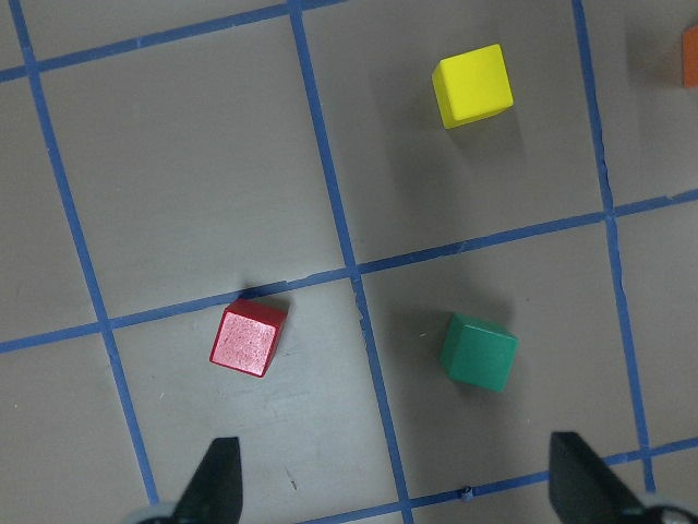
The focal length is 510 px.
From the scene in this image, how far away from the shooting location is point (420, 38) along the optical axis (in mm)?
444

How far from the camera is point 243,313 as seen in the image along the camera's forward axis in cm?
42.9

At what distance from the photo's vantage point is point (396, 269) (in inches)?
18.45

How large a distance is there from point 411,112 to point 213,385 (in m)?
0.313

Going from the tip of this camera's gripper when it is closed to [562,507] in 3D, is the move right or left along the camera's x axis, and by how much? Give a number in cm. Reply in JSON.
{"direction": "right", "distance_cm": 4.4}

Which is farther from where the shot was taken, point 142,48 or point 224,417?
point 224,417

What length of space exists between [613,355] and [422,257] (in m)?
0.206

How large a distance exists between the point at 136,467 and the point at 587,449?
474mm

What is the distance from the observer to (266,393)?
1.586 ft

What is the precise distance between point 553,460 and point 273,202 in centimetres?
36.1

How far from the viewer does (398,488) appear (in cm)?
49.5

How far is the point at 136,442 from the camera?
48.8cm

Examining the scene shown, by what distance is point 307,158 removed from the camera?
0.456 meters

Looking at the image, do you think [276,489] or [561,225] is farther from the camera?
[276,489]

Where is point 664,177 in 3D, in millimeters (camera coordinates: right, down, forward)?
(285, -79, 460)

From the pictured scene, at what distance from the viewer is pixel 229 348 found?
1.401ft

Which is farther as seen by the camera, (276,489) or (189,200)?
(276,489)

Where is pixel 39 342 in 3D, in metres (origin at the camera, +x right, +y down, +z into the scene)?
(-0.294, 0.074, 0.475)

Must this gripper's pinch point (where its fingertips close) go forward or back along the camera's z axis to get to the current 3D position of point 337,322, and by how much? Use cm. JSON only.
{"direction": "forward", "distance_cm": 31.5}

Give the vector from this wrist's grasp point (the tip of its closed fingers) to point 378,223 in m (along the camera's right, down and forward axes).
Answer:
(0.012, -0.095, 0.303)

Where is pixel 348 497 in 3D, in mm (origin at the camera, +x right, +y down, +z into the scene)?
(-3, 229, 497)

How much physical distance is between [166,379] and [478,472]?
0.314 m

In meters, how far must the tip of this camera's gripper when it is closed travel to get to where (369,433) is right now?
0.345

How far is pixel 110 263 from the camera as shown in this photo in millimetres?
466

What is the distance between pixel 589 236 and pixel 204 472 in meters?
0.433
